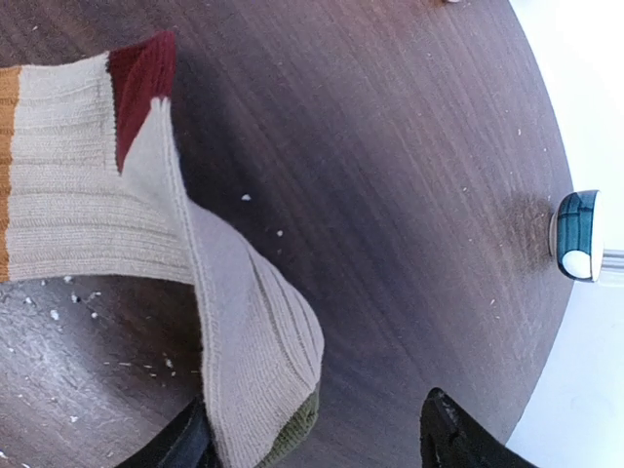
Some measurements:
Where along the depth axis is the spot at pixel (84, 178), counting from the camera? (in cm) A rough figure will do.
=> 10
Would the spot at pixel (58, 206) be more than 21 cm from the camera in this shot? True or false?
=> False
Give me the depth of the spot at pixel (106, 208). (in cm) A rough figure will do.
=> 10
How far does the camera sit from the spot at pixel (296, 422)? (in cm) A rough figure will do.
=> 11
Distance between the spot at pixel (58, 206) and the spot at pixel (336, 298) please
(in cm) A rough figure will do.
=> 13
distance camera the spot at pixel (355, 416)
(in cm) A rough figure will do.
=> 17
